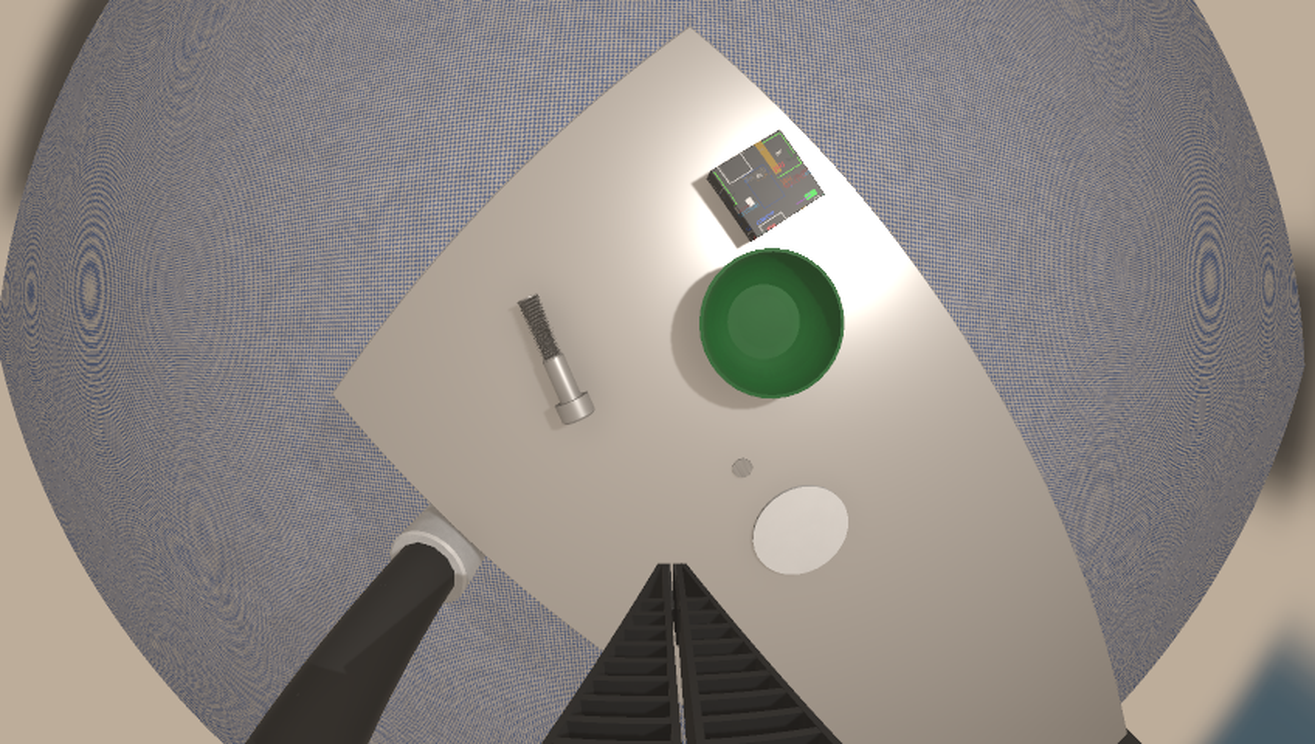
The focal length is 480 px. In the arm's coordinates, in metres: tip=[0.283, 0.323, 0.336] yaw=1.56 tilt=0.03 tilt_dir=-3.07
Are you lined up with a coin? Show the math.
Coin: at (742, 468)
Where the gripper would land: (658, 420)
Gap right in the picture ≈ 0.077 m
Gap up in the picture ≈ -0.046 m
Picture right, in the arm's axes = (cos(yaw), sin(yaw)) = (cos(1.56), sin(1.56)) = (0.011, 1.000)
Picture up, in the arm's axes = (-sin(yaw), cos(yaw)) = (-1.000, 0.011)
Move = gap right × picture right + gap up × picture up = 0.077 × (0.011, 1.000) + (-0.046) × (-1.000, 0.011) = (0.047, 0.076) m
Goal = tip + move = (0.283, 0.323) + (0.047, 0.076) = (0.330, 0.399) m
Distance to move = √(0.047² + 0.076²) = 0.089 m
Lined up (within 0.02 m)? 0.089 ≥ 0.02, so no
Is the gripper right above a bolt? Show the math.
Bolt: at (555, 365)
Where the gripper would land: (658, 420)
Gap right in the picture ≈ -0.086 m
Gap up in the picture ≈ 0.052 m
Picture right, in the arm's axes = (cos(yaw), sin(yaw)) = (cos(1.56), sin(1.56)) = (0.011, 1.000)
Picture up, in the arm's axes = (-sin(yaw), cos(yaw)) = (-1.000, 0.011)
Move = gap right × picture right + gap up × picture up = -0.086 × (0.011, 1.000) + 0.052 × (-1.000, 0.011) = (-0.053, -0.085) m
Goal = tip + move = (0.283, 0.323) + (-0.053, -0.085) = (0.230, 0.238) m
Distance to move = √((-0.053)² + (-0.085)²) = 0.100 m
Lined up (within 0.02 m)? 0.100 ≥ 0.02, so no
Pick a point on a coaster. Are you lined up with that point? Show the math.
Coaster: at (800, 529)
Where the gripper would land: (658, 420)
Gap right in the picture ≈ 0.140 m
Gap up in the picture ≈ -0.111 m
Picture right, in the arm's axes = (cos(yaw), sin(yaw)) = (cos(1.56), sin(1.56)) = (0.011, 1.000)
Picture up, in the arm's axes = (-sin(yaw), cos(yaw)) = (-1.000, 0.011)
Move = gap right × picture right + gap up × picture up = 0.140 × (0.011, 1.000) + (-0.111) × (-1.000, 0.011) = (0.113, 0.139) m
Goal = tip + move = (0.283, 0.323) + (0.113, 0.139) = (0.396, 0.462) m
Distance to move = √(0.113² + 0.139²) = 0.179 m
Lined up (within 0.02 m)? 0.179 ≥ 0.02, so no
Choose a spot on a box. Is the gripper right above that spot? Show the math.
Box: at (765, 185)
Where the gripper would land: (658, 420)
Gap right in the picture ≈ 0.086 m
Gap up in the picture ≈ 0.203 m
Picture right, in the arm's axes = (cos(yaw), sin(yaw)) = (cos(1.56), sin(1.56)) = (0.011, 1.000)
Picture up, in the arm's axes = (-sin(yaw), cos(yaw)) = (-1.000, 0.011)
Move = gap right × picture right + gap up × picture up = 0.086 × (0.011, 1.000) + 0.203 × (-1.000, 0.011) = (-0.202, 0.088) m
Goal = tip + move = (0.283, 0.323) + (-0.202, 0.088) = (0.081, 0.411) m
Distance to move = √((-0.202)² + 0.088²) = 0.220 m
Lined up (within 0.02 m)? 0.220 ≥ 0.02, so no
